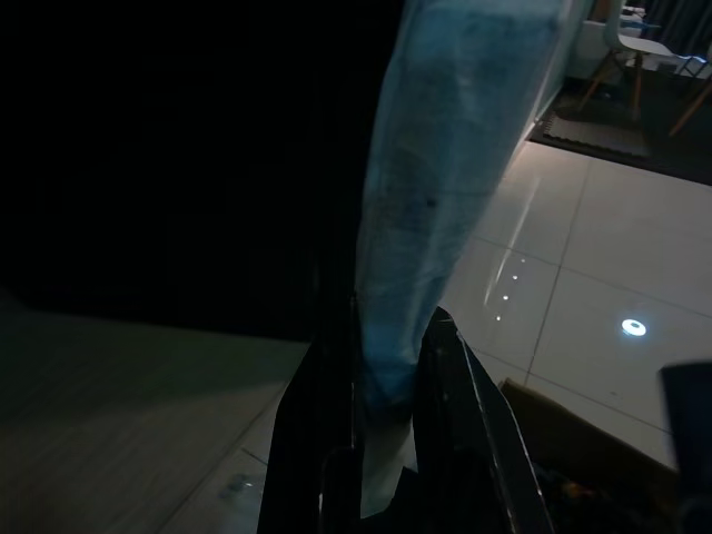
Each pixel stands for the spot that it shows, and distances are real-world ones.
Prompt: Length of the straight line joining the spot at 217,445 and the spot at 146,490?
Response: That's roughly 14.3 centimeters.

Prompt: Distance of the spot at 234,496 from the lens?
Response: The spot at 234,496 sits about 83.5 centimeters away.

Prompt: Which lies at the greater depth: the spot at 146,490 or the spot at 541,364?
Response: The spot at 541,364.

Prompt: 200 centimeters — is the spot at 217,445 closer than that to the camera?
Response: yes

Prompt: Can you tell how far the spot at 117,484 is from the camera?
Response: Its depth is about 84.9 centimeters.

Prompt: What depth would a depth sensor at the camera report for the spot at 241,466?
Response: About 87.1 centimeters from the camera.

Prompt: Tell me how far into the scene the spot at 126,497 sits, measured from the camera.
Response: 83.4 centimeters from the camera.

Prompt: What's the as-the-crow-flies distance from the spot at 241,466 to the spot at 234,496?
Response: ~5.4 centimeters

